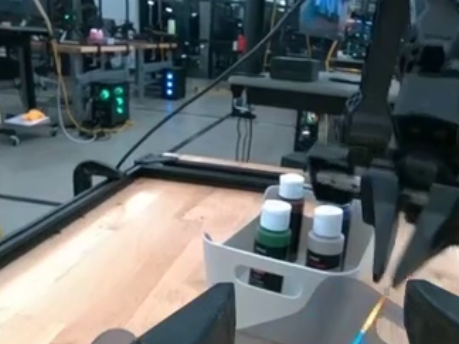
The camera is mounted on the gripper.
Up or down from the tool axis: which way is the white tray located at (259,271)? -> It's down in the gripper's frame.
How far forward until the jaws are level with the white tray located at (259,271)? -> 23.9 centimeters along the approach axis.
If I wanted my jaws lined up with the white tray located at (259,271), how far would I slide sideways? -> Maybe 2.3 centimeters left.
